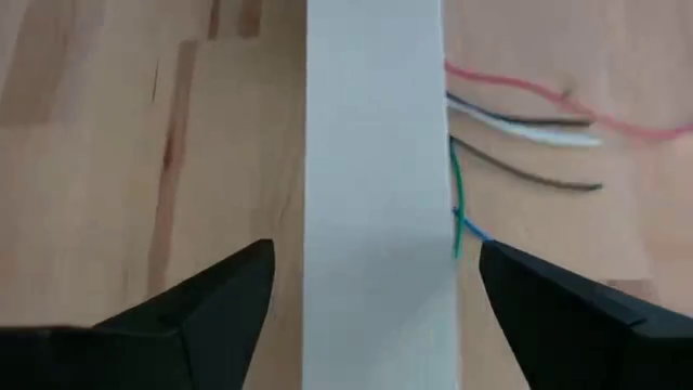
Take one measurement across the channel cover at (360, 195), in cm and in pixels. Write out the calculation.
Actual size ≈ 4.7 cm
Edge pixels: (305, 195), (449, 195)
Size in the image = 449 − 305 = 144 px
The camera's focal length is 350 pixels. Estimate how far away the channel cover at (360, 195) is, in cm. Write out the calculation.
Distance = focal length × actual size / size in the image = 350 × 4.7 / 144 = 11.4 cm
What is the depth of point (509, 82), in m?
0.177
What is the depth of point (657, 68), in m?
0.177
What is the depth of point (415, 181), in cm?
11.5
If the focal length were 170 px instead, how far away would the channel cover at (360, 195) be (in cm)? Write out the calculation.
Distance = focal length × actual size / size in the image = 170 × 4.7 / 144 = 5.5 cm
